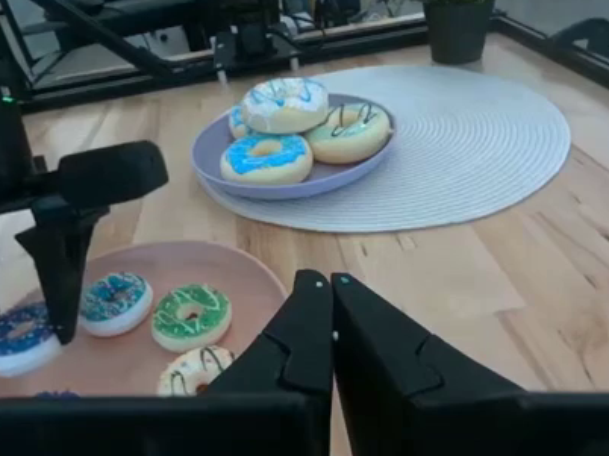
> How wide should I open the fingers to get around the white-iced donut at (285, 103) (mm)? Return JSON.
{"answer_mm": 79}
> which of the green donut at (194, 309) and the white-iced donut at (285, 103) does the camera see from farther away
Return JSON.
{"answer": "white-iced donut"}
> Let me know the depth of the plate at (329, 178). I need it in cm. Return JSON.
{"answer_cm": 40.2}
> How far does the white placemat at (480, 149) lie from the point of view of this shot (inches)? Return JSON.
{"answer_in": 17.7}
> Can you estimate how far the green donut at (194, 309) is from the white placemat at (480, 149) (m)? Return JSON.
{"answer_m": 0.301}
